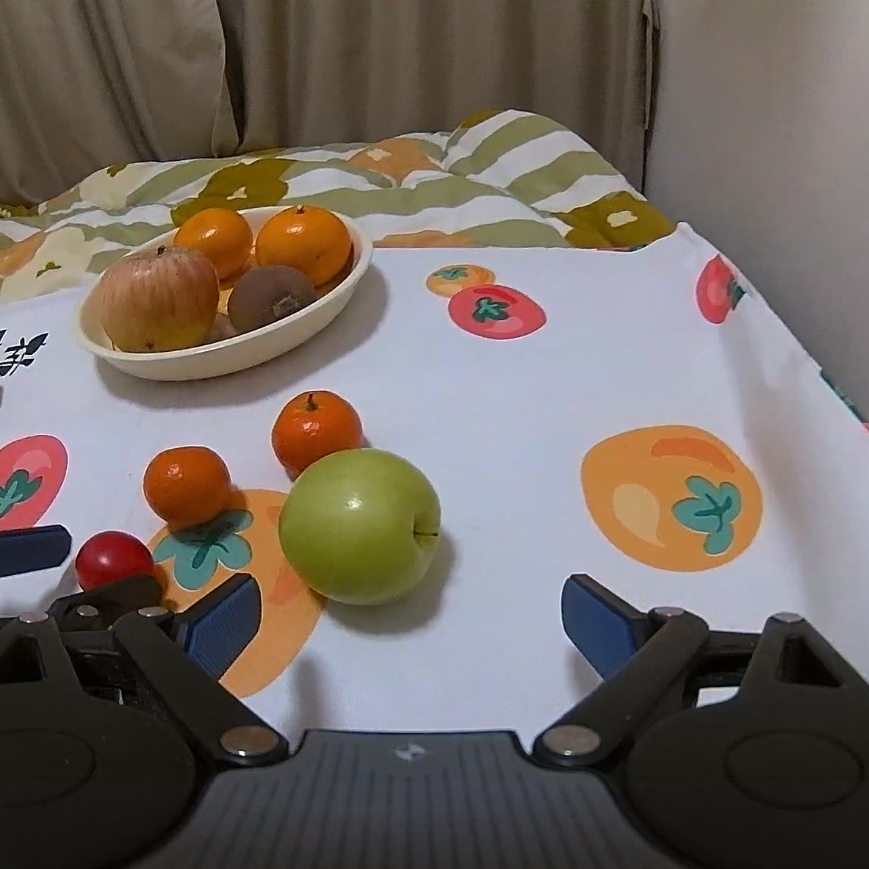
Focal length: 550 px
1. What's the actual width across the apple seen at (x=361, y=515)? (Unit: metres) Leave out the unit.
0.052
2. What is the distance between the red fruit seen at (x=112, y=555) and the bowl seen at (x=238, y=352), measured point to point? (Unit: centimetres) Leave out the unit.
12.3
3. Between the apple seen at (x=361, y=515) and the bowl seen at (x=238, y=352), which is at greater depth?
bowl
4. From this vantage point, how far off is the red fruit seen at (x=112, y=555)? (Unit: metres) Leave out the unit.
0.185
